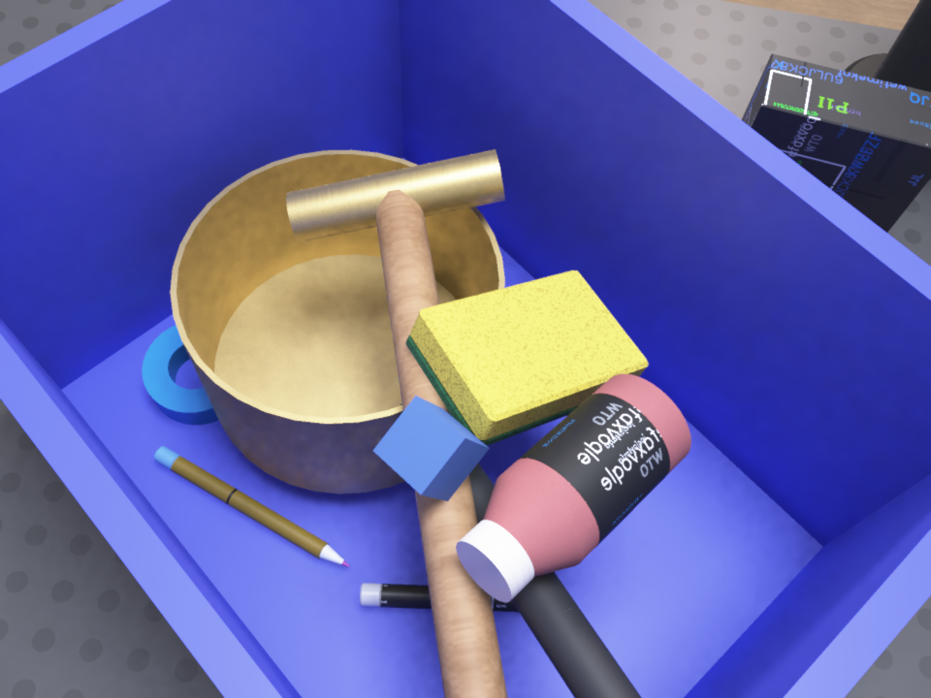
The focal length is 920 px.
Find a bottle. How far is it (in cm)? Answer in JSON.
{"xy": [575, 486], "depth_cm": 35.5}
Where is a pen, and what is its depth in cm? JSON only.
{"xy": [247, 505], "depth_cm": 52.1}
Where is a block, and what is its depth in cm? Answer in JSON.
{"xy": [431, 450], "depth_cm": 36.7}
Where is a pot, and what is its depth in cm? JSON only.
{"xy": [337, 357], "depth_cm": 55.1}
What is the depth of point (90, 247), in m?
0.489
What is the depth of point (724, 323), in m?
0.472
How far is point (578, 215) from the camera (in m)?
0.518
